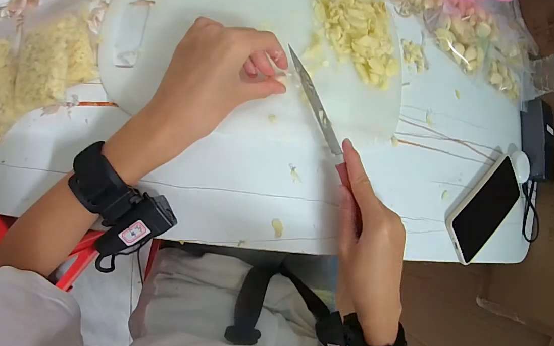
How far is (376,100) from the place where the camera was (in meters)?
0.317

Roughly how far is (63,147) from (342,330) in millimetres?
338

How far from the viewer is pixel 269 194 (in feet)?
0.950

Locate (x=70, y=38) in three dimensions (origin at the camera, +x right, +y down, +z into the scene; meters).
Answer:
(-0.178, -0.128, 0.213)

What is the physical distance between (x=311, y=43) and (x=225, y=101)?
0.130 meters

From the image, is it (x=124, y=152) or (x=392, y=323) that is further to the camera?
(x=392, y=323)

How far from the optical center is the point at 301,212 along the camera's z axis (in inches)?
11.76

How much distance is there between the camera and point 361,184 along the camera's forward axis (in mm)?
259

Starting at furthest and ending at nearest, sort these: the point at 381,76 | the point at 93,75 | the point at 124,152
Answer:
the point at 381,76, the point at 93,75, the point at 124,152

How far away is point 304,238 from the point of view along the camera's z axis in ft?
0.977

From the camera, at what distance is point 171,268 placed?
15.27 inches

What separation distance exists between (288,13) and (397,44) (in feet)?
0.439

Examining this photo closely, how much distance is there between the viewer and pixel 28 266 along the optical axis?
0.204 meters

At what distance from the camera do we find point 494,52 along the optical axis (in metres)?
0.356

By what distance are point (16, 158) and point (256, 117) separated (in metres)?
0.248

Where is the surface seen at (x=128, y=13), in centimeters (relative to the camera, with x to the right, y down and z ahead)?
(-14.5, -16.9, 26.0)

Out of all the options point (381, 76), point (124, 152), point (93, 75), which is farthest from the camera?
point (381, 76)

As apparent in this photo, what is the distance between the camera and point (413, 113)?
0.335 metres

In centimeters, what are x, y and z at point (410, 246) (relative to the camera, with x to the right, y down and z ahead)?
(15.7, 8.0, 33.0)

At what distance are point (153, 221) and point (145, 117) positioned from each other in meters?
0.082

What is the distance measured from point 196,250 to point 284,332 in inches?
6.22

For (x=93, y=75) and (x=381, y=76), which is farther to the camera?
(x=381, y=76)
